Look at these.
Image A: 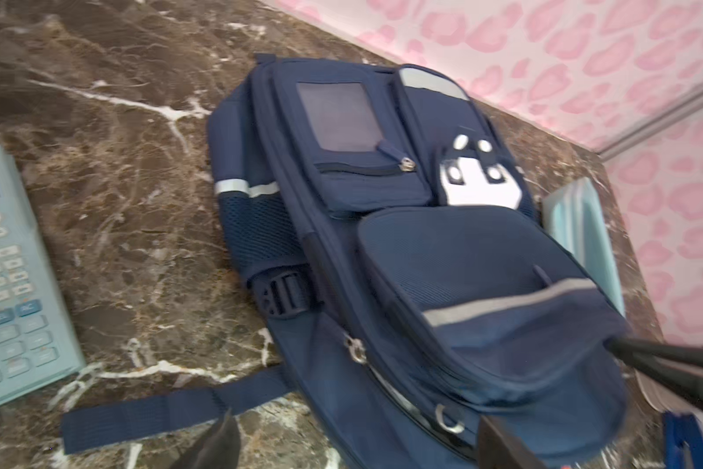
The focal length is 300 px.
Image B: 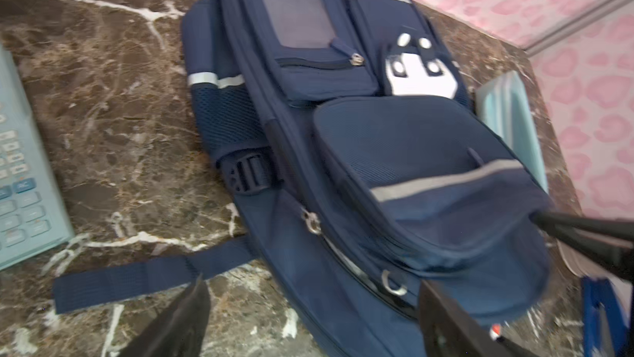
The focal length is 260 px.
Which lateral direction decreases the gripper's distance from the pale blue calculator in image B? Left.
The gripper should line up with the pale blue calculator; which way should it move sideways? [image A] Left.
